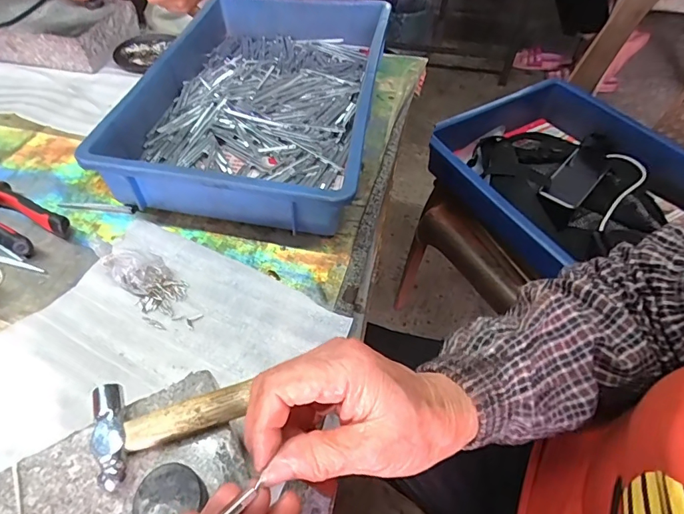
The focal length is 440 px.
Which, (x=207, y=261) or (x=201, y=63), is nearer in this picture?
(x=207, y=261)

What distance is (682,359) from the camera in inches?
11.81

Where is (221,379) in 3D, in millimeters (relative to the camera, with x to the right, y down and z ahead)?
(-104, 104, 374)

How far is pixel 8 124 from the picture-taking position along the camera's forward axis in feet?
1.896

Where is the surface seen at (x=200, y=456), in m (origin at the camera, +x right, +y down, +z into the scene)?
(-0.091, 0.127, 0.282)

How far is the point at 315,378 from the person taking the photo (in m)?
0.218

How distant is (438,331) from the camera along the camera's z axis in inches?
41.82

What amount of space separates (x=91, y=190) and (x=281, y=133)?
0.243 m

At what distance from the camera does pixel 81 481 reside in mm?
268

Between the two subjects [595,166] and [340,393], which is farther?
[595,166]

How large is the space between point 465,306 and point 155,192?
0.845 m

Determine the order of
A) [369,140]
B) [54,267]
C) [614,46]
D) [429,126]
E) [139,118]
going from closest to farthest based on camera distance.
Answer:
[54,267], [139,118], [369,140], [614,46], [429,126]

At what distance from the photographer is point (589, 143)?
0.728 m

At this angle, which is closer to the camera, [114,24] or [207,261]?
[207,261]

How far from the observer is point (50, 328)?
0.373m

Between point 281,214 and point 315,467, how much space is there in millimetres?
275

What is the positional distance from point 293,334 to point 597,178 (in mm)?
519

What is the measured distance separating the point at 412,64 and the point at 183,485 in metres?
0.660

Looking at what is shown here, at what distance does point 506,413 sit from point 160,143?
0.481 meters

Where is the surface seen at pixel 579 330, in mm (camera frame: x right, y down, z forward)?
(149, 46, 295)

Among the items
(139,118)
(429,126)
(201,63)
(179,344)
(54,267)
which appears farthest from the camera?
(429,126)

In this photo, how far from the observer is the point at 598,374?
0.988 ft

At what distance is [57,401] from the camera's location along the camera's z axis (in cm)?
34.4
